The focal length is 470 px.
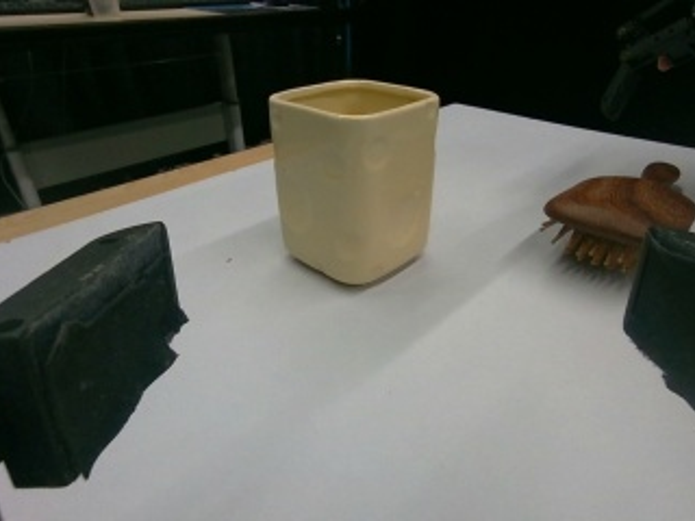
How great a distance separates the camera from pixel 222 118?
1866 mm

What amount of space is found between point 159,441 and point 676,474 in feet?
0.712

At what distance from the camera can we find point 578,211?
302 millimetres

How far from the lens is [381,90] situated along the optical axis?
1.015 ft

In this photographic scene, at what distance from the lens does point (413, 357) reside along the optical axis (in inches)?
9.77

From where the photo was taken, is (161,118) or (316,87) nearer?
(316,87)

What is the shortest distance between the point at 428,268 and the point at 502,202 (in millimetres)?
134

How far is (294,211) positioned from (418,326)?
0.106 m

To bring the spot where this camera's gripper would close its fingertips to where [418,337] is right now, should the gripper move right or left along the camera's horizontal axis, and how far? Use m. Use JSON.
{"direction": "right", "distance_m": 0.025}

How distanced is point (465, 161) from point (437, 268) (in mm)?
223

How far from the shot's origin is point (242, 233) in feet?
1.213

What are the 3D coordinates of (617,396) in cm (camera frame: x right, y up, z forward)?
(13.1, -6.6, 22.2)

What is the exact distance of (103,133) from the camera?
1.590 meters

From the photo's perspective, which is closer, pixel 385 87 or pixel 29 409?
pixel 29 409

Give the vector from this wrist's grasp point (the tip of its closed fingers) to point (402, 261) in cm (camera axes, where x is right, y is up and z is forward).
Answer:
(2.2, 0.1, 20.1)

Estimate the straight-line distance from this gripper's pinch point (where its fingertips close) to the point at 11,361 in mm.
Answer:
77

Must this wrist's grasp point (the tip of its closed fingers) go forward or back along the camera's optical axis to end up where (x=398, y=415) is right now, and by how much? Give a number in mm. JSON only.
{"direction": "forward", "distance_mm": 105}

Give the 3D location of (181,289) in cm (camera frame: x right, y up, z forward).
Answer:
(-10.6, -1.9, 30.6)

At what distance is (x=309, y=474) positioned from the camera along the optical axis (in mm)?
192

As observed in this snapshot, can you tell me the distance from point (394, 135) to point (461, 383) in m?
0.135

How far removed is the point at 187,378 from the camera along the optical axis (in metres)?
0.238

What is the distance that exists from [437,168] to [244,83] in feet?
6.402

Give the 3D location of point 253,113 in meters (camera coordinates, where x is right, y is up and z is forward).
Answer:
(-0.456, 0.713, 2.313)

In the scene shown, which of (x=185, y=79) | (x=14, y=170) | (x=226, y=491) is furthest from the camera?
(x=185, y=79)

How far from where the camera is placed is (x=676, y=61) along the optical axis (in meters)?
0.354

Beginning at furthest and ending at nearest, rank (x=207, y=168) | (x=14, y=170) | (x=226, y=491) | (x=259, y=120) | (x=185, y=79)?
(x=259, y=120), (x=185, y=79), (x=14, y=170), (x=207, y=168), (x=226, y=491)

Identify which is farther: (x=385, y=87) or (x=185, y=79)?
(x=185, y=79)
